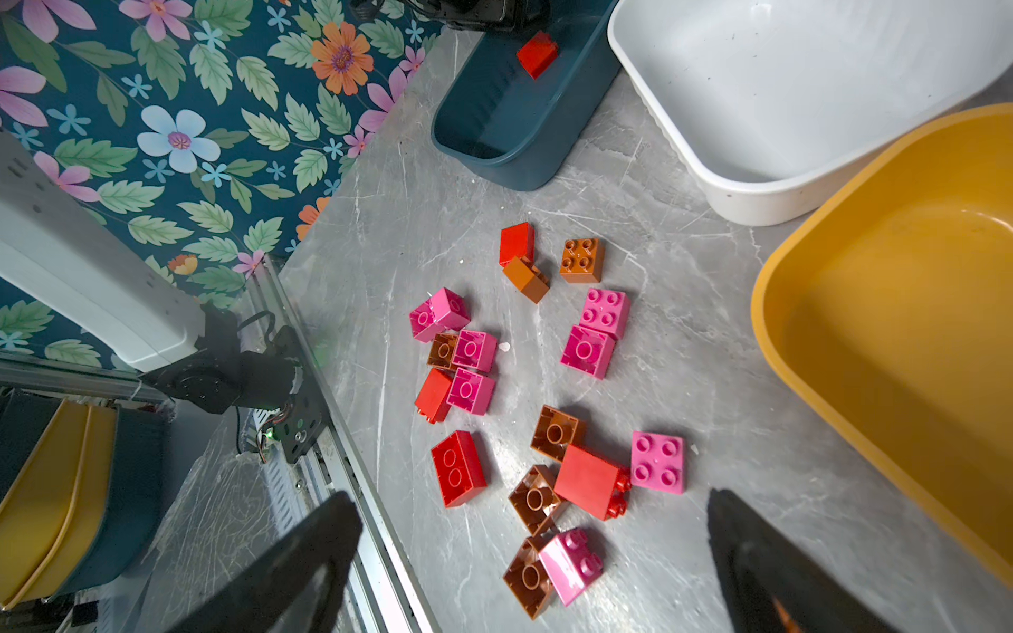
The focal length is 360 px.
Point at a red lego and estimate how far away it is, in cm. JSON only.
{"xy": [455, 458], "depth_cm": 30.3}
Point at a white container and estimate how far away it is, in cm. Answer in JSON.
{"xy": [779, 88], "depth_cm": 28.5}
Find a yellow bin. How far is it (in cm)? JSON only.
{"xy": [884, 293], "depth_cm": 21.1}
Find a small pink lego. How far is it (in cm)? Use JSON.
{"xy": [656, 462], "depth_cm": 23.0}
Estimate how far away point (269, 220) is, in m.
0.65
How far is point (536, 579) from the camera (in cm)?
24.6
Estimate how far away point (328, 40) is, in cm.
58.1
